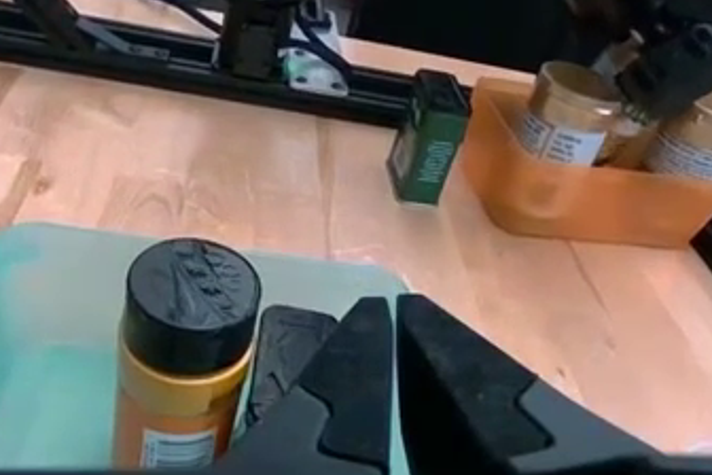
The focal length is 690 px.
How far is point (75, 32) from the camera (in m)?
0.532
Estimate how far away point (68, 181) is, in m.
0.434
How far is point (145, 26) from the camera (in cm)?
59.5
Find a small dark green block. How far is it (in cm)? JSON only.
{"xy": [431, 132], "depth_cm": 46.7}
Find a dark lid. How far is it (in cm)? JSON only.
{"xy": [191, 310], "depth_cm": 21.7}
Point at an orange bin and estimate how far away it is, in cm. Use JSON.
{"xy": [549, 198], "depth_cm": 47.8}
